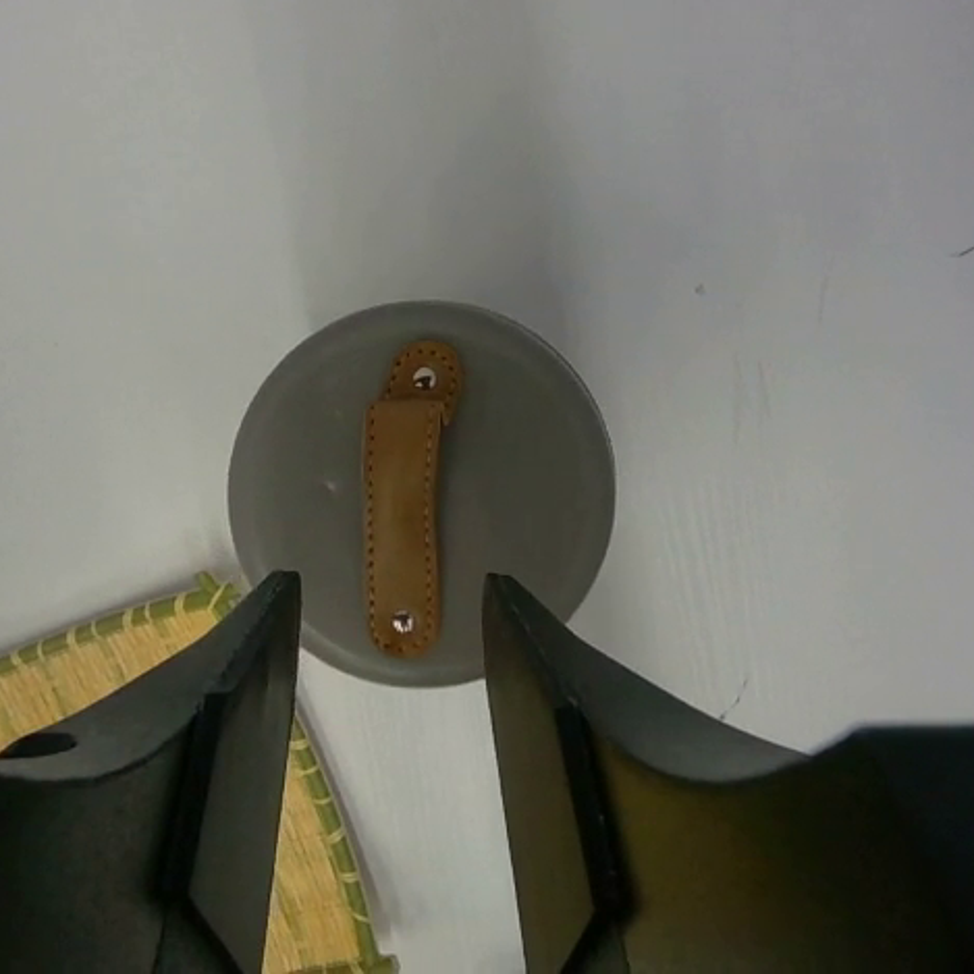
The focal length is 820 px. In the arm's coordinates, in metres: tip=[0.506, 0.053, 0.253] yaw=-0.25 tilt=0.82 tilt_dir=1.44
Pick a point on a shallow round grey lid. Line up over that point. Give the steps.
Shallow round grey lid: at (526, 495)
Spot straight below the gripper: (418, 552)
Offset right in the picture: about 0.026 m
Offset up in the picture: about 0.014 m
Picture right, in the arm's axes = (cos(yaw), sin(yaw)) = (cos(-0.25), sin(-0.25)) = (0.969, -0.247)
Picture up, in the arm's axes = (-sin(yaw), cos(yaw)) = (0.247, 0.969)
Move = offset right * picture right + offset up * picture up = 0.026 * (0.969, -0.247) + 0.014 * (0.247, 0.969) = (0.029, 0.007) m
New position = tip + move = (0.506, 0.053) + (0.029, 0.007) = (0.535, 0.060) m
Length of the move = sqrt(0.029^2 + 0.007^2) = 0.030 m
Lined up to begin with (within 0.02 m)? 0.030 >= 0.02, so no
